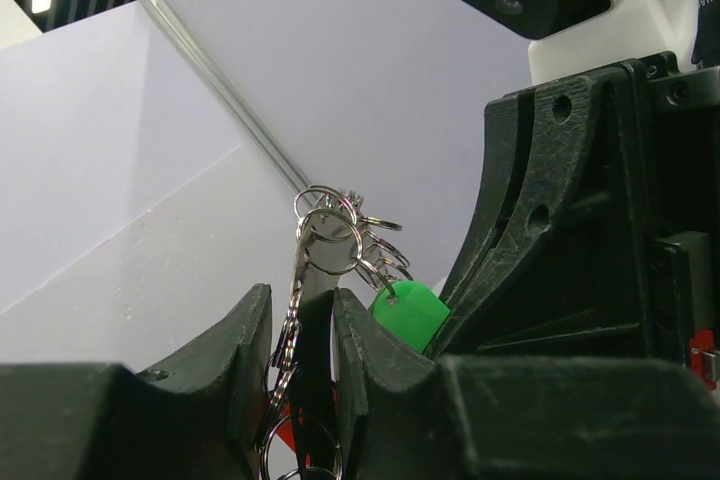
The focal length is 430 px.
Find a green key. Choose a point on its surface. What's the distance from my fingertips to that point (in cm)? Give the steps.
Where the fingertips would meet: at (299, 294), depth: about 14.9 cm
Green key: at (411, 314), depth: about 14.0 cm
Forward = object depth - fingertip depth = 14.0 - 14.9 = -0.9 cm
Right of the fingertips: about 3.6 cm
Down from the fingertips: about 0.5 cm
Straight-line distance = sqrt(forward^2 + right^2 + down^2) = sqrt((-0.9)^2 + 3.6^2 + 0.5^2) = 3.7 cm
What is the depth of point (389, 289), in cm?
14.0
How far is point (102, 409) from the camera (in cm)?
3.5
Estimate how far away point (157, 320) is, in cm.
73.5
